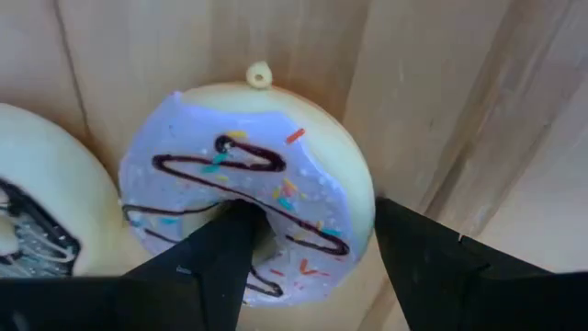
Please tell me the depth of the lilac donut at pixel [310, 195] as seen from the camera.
around 8.2 centimetres

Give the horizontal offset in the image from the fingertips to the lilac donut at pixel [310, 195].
left: 0.6 centimetres

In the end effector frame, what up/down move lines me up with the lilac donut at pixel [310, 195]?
up: 1.9 centimetres

